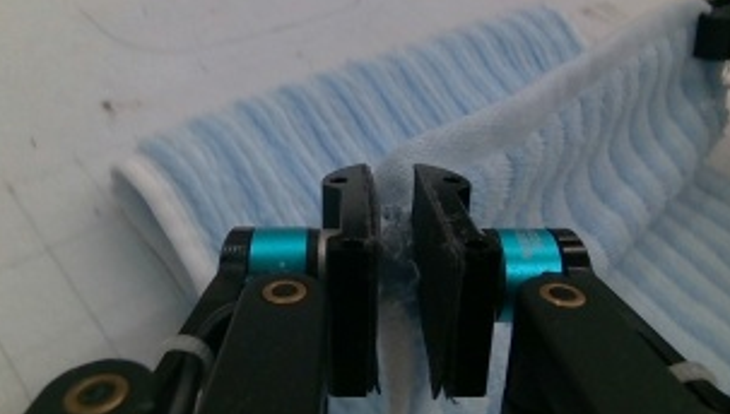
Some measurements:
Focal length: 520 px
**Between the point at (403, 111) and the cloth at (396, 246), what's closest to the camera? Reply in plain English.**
Comparing how far the point at (403, 111) and the cloth at (396, 246) are from the camera, the nearer is the cloth at (396, 246).

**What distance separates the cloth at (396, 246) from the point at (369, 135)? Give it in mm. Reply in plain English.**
Taking depth into account, the cloth at (396, 246) and the point at (369, 135) are 104 mm apart.

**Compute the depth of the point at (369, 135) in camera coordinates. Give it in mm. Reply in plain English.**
From the lens, the point at (369, 135) is about 206 mm away.

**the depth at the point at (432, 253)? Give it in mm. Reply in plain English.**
In this image, the depth of the point at (432, 253) is roughly 91 mm.

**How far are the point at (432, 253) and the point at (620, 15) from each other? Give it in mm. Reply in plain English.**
From the point at (432, 253) to the point at (620, 15) it is 386 mm.

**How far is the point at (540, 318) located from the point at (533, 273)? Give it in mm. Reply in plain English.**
Straight-line distance, the point at (540, 318) to the point at (533, 273): 15 mm.

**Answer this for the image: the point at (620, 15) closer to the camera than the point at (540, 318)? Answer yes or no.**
no

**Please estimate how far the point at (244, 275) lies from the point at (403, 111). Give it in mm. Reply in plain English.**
The distance separating the point at (244, 275) and the point at (403, 111) is roughly 151 mm.

